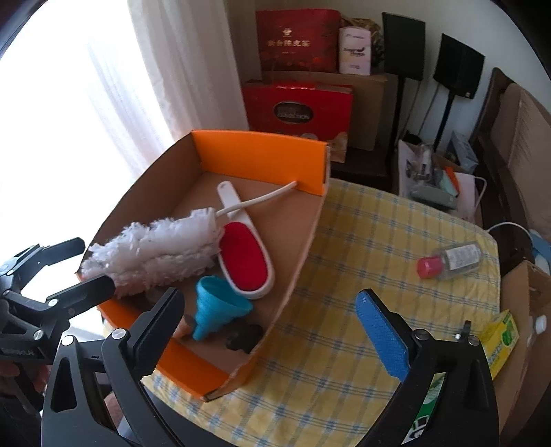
Query: Assess if pixel (329, 303) is at a larger distance from the camera than the blue folding funnel. Return a boolean. Answer 'NOT_FOUND' if you can't see it.
Result: true
Query: Give a pixel on a red lint brush, and its distance along the optical axis in centimetres. Answer 'NOT_FOUND' if you can't see it.
Result: (245, 265), 24 centimetres
Query: Give me the range from the camera to the white fluffy duster at pixel (155, 251). I need it in centimetres. Roughly is fine. Number only. Answer 'NOT_FOUND' if you can't see it.
Result: 22
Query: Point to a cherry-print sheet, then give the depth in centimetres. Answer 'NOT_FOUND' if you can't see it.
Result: NOT_FOUND
